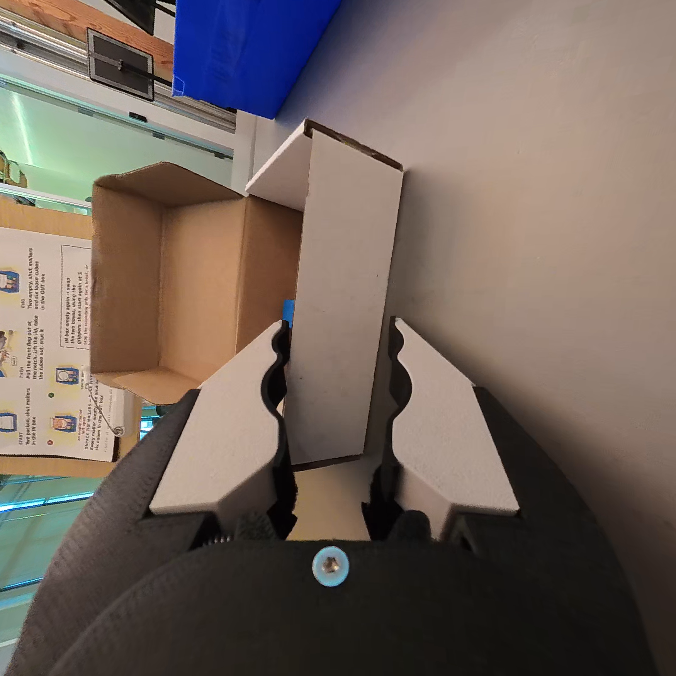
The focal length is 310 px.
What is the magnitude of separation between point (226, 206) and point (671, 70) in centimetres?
22.3

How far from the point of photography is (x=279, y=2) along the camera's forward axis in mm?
232

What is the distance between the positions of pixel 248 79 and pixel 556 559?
0.397 meters

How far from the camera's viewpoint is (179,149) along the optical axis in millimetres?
3687

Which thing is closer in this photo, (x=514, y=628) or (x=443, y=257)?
(x=514, y=628)

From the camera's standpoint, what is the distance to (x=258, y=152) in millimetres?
428

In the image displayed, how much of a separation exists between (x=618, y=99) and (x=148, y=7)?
3.194 metres

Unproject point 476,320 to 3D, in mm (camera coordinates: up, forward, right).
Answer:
(6, 116, 52)

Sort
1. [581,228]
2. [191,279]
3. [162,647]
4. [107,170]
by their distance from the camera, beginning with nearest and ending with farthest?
[162,647] → [581,228] → [191,279] → [107,170]

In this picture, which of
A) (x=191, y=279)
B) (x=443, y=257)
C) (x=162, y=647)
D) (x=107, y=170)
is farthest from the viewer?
(x=107, y=170)

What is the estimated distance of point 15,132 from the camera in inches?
129.91

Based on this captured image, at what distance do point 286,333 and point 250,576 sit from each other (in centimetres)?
9.1

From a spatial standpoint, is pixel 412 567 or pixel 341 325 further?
pixel 341 325

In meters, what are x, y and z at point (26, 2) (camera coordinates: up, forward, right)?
(1.985, 1.950, -1.847)

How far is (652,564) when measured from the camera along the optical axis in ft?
0.227

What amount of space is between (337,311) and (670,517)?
0.395 ft

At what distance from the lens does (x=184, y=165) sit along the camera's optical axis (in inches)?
151.58

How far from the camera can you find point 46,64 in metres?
3.290

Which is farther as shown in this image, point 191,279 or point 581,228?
point 191,279

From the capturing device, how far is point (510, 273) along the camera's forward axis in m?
0.106

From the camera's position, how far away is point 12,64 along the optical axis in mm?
2861

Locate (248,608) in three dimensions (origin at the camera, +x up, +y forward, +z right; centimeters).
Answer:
(-4.0, 4.4, -1.3)

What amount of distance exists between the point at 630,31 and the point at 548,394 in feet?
0.321
